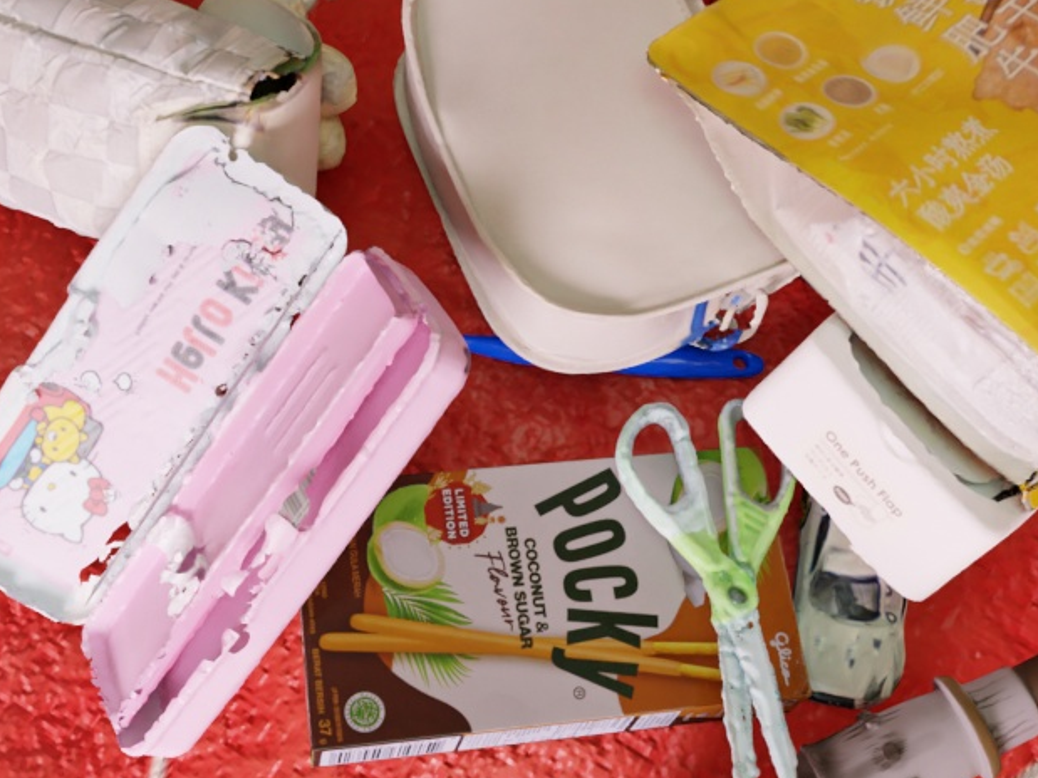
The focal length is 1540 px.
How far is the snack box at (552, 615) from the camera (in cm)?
59.3
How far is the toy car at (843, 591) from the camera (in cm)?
62.0
